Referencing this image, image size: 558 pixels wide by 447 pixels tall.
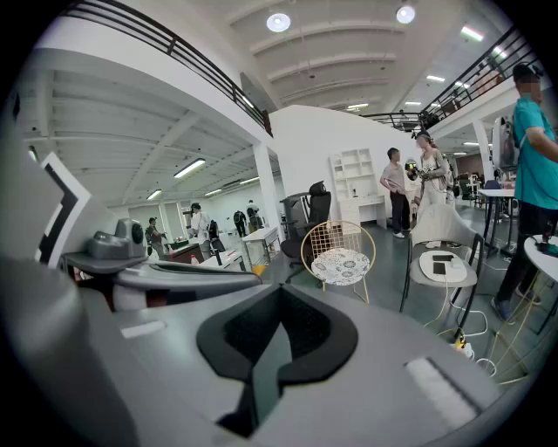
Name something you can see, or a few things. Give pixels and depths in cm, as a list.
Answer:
- cushion [340,264]: 90.2 cm

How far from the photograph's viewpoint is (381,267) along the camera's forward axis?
1350mm

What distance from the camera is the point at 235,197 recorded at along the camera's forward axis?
524.8 centimetres

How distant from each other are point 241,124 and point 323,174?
7.266 feet

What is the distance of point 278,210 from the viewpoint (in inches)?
112.16

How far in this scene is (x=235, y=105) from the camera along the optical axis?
1812 mm

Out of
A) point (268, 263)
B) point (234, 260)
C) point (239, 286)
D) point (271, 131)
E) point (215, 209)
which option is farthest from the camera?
point (215, 209)

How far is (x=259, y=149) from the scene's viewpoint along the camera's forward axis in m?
2.659

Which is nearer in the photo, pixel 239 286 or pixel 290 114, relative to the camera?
pixel 239 286

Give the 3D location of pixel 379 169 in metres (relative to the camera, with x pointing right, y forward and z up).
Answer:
(2.364, 2.637, 1.242)

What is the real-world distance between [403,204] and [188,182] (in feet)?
20.980

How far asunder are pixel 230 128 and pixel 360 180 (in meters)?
2.996

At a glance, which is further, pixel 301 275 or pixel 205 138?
pixel 205 138

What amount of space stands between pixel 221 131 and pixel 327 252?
287.2 cm

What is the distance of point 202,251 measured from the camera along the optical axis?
2.408 metres

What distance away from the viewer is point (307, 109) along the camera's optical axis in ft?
9.784

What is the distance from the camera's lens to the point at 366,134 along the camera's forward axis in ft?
8.557

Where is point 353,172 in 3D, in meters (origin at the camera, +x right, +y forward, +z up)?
(1.731, 2.851, 1.179)
